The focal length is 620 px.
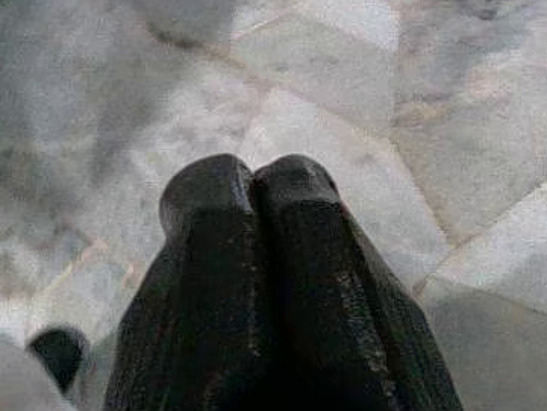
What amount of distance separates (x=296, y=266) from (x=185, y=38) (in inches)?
32.12

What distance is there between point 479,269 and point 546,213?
108 mm

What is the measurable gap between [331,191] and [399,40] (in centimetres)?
79.1

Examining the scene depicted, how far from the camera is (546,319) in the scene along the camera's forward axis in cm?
68.8

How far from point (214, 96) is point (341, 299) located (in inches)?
29.83

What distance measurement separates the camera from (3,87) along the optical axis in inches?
32.27

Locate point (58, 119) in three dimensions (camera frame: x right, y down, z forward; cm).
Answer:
(-28.8, -11.6, 79.7)

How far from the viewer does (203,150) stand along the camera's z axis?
30.23 inches

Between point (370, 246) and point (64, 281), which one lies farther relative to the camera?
point (64, 281)

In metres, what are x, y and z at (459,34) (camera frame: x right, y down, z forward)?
(0.252, -0.232, 0.824)

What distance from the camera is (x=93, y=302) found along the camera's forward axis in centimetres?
70.5

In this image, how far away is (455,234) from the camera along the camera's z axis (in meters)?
0.724

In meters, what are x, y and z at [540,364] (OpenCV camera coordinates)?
(0.284, 0.169, 0.673)

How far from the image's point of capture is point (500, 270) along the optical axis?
0.708 meters

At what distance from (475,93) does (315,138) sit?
21.5cm

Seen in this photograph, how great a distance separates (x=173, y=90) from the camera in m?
0.806

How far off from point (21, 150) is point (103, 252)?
0.614ft

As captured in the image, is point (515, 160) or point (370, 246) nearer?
point (370, 246)

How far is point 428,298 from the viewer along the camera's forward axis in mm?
698

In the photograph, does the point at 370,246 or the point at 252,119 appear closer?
the point at 370,246

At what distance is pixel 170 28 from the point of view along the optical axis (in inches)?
33.32
